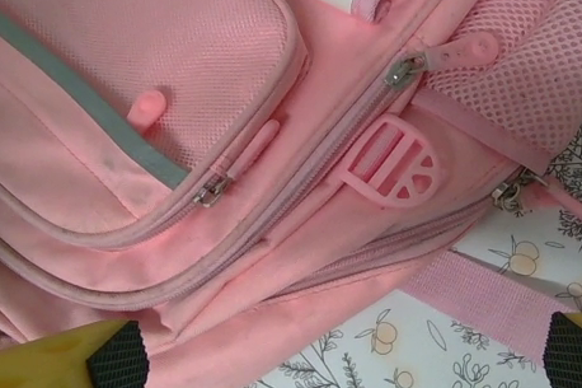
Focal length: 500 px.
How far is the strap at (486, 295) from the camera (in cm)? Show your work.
Physical span: about 2.5 cm
Endpoints: (470, 326), (498, 274)
Apparent span = sqrt((498 - 470)^2 + (326 - 274)^2) = 59 px
Distance from the camera = focal length * physical span / apparent span = 500 * 2.5 / 59 = 21.2 cm
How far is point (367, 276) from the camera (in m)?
0.18
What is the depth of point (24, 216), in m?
0.21
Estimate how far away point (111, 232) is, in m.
0.20
